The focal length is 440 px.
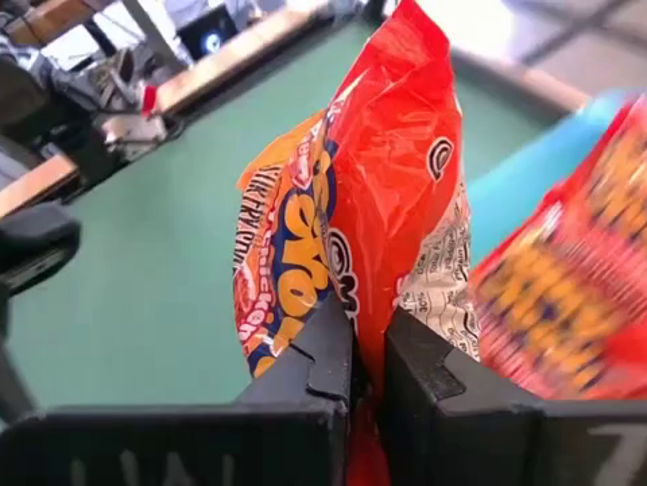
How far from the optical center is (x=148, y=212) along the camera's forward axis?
18.95 inches

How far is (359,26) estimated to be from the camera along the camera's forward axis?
54.8cm

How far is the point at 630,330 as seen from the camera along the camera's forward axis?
0.190m

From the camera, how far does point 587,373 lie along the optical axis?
0.626 ft

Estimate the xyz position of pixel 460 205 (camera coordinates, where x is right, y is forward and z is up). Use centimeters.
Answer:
(3.1, 9.8, 0.8)

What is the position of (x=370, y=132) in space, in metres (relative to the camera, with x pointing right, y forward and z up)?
(0.009, 0.084, 0.021)

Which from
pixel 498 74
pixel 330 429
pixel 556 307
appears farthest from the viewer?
pixel 498 74

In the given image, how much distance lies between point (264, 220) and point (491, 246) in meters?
0.190

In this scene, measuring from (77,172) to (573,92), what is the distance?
52.9cm

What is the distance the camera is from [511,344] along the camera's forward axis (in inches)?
8.26

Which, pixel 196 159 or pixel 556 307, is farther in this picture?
pixel 196 159

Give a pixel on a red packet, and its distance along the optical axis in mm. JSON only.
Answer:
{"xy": [361, 230], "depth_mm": 82}

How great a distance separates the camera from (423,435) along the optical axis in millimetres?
64

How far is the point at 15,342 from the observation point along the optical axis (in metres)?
0.435

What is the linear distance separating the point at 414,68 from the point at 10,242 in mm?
218

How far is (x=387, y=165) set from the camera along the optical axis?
8.3cm

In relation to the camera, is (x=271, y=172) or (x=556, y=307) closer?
(x=271, y=172)

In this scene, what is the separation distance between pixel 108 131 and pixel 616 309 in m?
0.539
